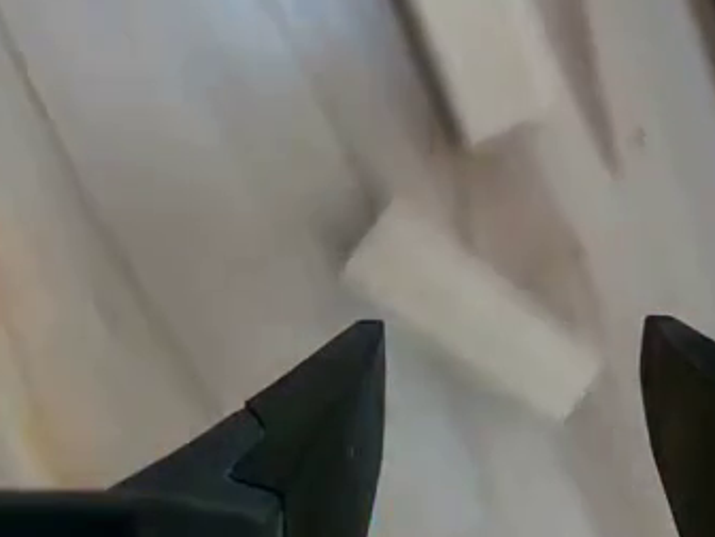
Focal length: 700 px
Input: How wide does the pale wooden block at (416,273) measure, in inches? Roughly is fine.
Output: 1
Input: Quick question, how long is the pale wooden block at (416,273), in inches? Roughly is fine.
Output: 3
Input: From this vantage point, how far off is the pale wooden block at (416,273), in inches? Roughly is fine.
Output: 7
